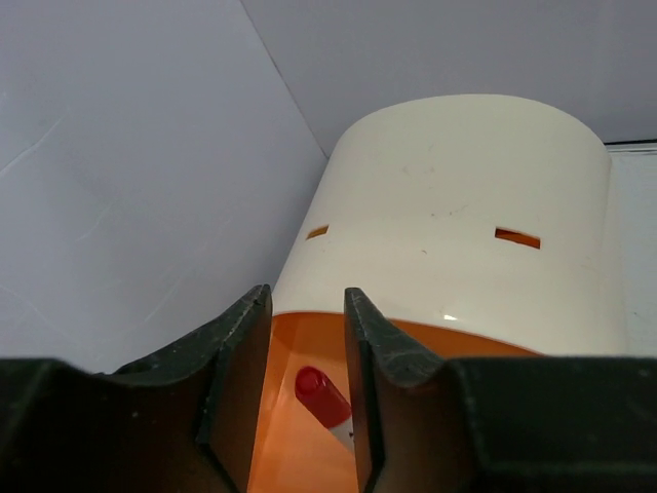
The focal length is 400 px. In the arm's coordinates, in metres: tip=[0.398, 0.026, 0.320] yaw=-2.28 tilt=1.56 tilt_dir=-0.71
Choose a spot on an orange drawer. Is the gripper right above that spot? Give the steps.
Orange drawer: pixel (288, 431)
Where the gripper would land: (349, 352)
Error right in the picture ≈ -0.069 m
Error up in the picture ≈ -0.009 m
Picture right, in the arm's axes = (cos(yaw), sin(yaw)) = (cos(-2.28), sin(-2.28)) = (-0.651, -0.759)
Picture up, in the arm's axes = (-sin(yaw), cos(yaw)) = (0.759, -0.651)
Move = error right * picture right + error up * picture up = -0.069 * (-0.651, -0.759) + (-0.009) * (0.759, -0.651) = (0.038, 0.058) m
Goal = tip + move = (0.398, 0.026) + (0.038, 0.058) = (0.436, 0.084) m
Distance to move = sqrt(0.038^2 + 0.058^2) = 0.069 m
Lined up (within 0.02 m)? 0.069 >= 0.02, so no
